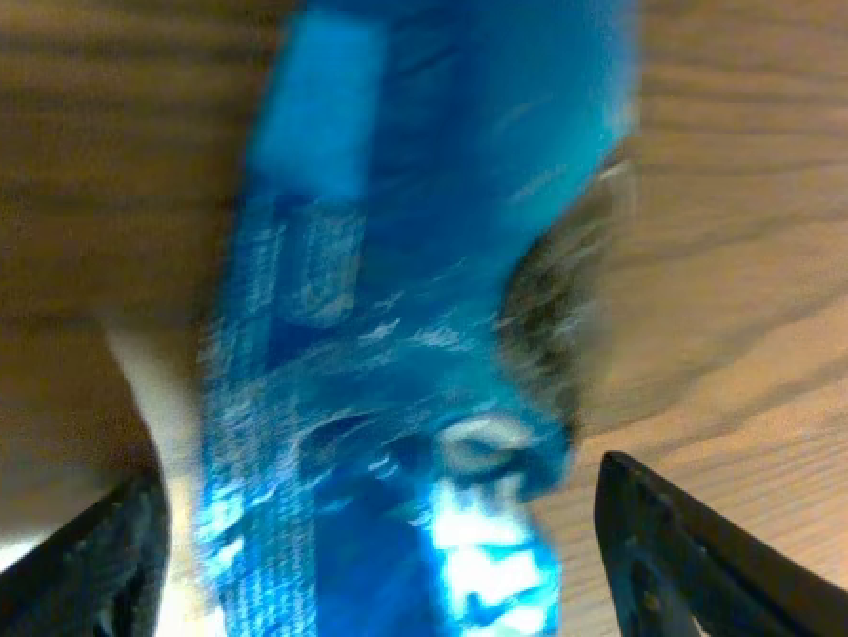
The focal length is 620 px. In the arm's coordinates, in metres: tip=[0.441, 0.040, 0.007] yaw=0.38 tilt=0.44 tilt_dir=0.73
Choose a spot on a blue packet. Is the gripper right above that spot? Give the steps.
Blue packet: at (343, 462)
Where the gripper would land: (361, 518)
Error right in the picture: about -0.003 m
Error up in the picture: about 0.010 m
Picture right, in the arm's axes = (cos(yaw), sin(yaw)) = (cos(0.38), sin(0.38)) = (0.929, 0.371)
Picture up, in the arm's axes = (-sin(yaw), cos(yaw)) = (-0.371, 0.929)
Move = error right * picture right + error up * picture up = -0.003 * (0.929, 0.371) + 0.010 * (-0.371, 0.929) = (-0.006, 0.008) m
Goal = tip + move = (0.441, 0.040) + (-0.006, 0.008) = (0.435, 0.048) m
Length of the move = sqrt((-0.006)^2 + 0.008^2) = 0.010 m
Lined up (within 0.02 m)? 0.010 < 0.02, so yes
